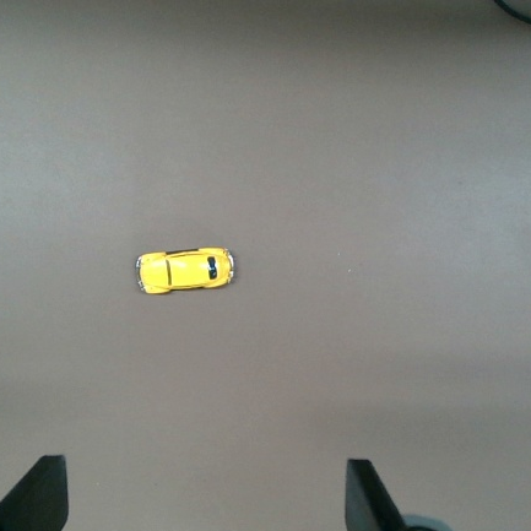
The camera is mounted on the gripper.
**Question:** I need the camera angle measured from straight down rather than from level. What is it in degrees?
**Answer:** 3°.

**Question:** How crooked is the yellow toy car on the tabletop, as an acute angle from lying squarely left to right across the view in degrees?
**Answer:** 4°.

